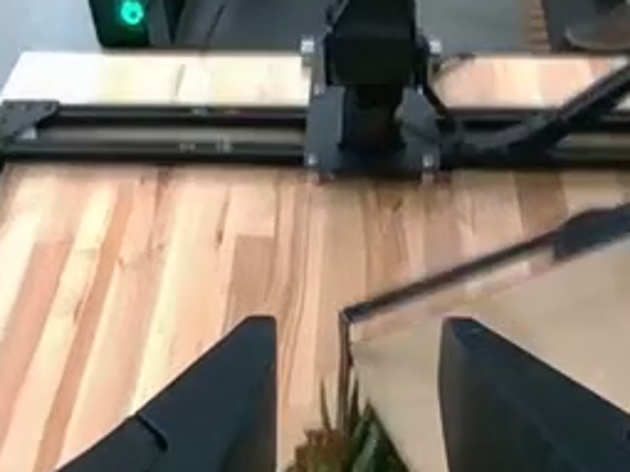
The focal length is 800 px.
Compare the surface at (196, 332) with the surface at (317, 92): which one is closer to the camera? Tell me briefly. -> Should be the surface at (196, 332).
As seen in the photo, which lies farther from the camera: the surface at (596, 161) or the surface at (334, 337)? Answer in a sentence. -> My answer is the surface at (596, 161).
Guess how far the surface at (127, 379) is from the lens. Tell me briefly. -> Somewhere near 61.6 centimeters.
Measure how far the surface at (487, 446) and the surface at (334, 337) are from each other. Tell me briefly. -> Roughly 55.5 centimeters in a straight line.
